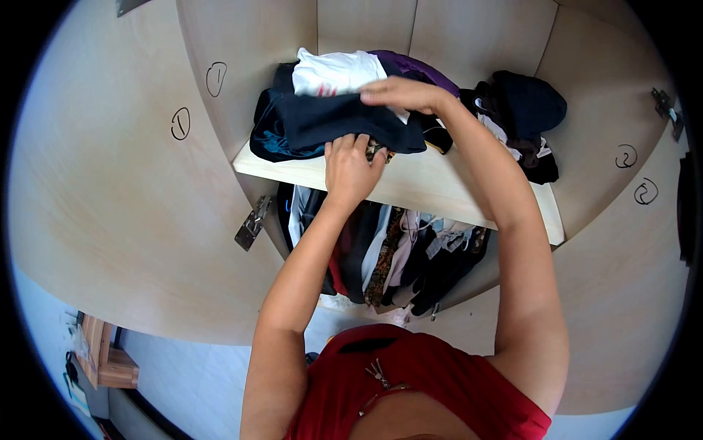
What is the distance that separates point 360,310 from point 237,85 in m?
1.680

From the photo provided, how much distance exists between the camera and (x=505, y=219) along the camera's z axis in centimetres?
27.1

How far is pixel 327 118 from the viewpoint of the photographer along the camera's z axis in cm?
37.0

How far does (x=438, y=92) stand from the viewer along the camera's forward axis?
11.34 inches

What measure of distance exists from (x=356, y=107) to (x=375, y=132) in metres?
0.057

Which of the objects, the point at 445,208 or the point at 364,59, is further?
the point at 364,59

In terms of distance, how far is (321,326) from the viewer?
5.380ft

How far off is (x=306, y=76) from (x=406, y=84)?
0.245 m

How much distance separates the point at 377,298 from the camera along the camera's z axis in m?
0.995

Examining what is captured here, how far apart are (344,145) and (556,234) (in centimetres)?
50.0

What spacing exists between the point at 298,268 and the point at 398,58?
2.163 ft

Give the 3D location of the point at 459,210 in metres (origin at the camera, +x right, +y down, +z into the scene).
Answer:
(0.190, 0.005, 0.365)

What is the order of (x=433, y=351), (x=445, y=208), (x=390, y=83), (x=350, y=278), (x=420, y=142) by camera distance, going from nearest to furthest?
1. (x=433, y=351)
2. (x=390, y=83)
3. (x=445, y=208)
4. (x=420, y=142)
5. (x=350, y=278)

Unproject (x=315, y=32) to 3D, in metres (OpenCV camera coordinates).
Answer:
(-0.123, -0.582, 0.570)

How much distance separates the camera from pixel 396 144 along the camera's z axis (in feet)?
1.343

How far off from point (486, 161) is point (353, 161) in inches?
7.99

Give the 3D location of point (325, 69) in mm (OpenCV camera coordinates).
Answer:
(-61, -314, 439)

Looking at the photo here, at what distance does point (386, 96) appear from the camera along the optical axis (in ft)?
1.077

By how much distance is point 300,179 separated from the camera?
1.355 ft

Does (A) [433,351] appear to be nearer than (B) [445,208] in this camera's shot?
Yes

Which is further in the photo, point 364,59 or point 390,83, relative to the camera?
point 364,59

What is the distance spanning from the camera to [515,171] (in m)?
0.250

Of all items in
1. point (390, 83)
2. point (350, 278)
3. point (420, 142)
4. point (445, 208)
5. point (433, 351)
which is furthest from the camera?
point (350, 278)
